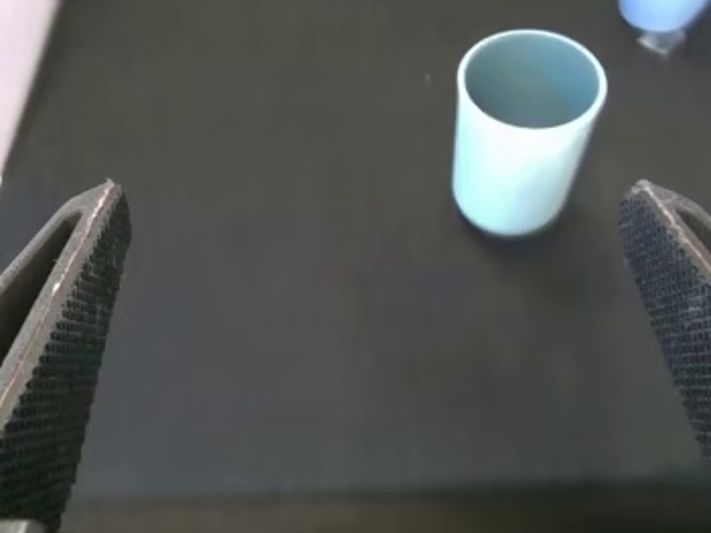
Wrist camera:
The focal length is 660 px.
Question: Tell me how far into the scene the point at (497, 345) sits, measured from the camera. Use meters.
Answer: 0.357 m or so.

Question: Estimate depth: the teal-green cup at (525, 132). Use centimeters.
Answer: Roughly 31.9 cm from the viewpoint.

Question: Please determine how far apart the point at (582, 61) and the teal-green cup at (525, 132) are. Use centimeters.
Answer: It comes to 5.4 cm.

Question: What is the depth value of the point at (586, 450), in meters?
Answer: About 0.325 m.

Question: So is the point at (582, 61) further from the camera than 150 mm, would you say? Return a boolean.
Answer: true

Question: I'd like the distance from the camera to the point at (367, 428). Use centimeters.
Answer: Depth: 33.6 cm.

